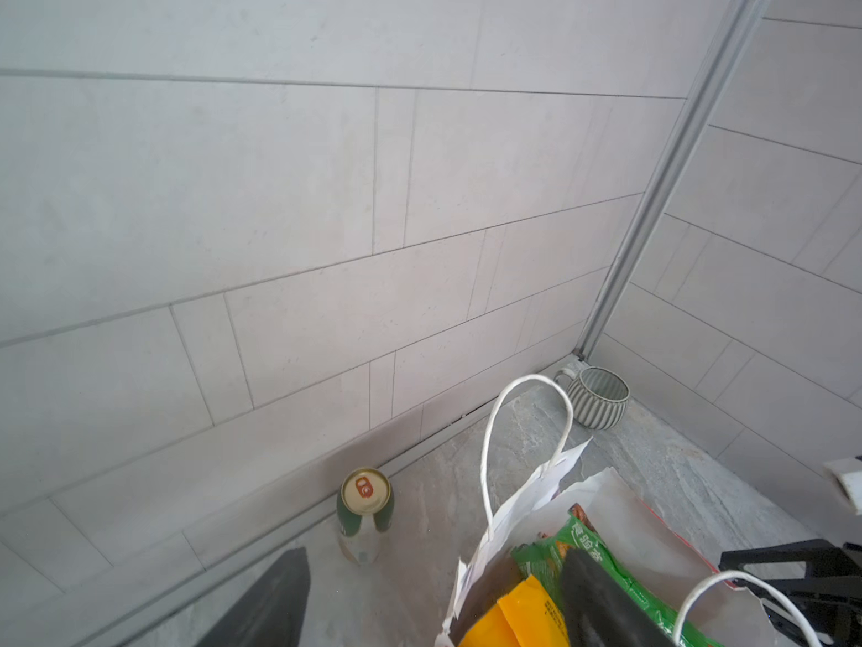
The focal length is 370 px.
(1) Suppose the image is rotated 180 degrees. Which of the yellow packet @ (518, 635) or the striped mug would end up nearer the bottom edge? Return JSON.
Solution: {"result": "the striped mug"}
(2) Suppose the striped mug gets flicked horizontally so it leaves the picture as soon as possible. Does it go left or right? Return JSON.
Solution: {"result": "right"}
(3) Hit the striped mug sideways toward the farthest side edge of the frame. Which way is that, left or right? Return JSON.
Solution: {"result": "left"}
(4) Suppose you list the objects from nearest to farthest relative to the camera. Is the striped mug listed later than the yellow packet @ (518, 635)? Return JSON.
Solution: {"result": "yes"}
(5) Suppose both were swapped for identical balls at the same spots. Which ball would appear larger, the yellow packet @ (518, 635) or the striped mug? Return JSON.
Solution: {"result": "the yellow packet"}
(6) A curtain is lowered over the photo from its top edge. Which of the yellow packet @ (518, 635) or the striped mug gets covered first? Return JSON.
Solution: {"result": "the striped mug"}
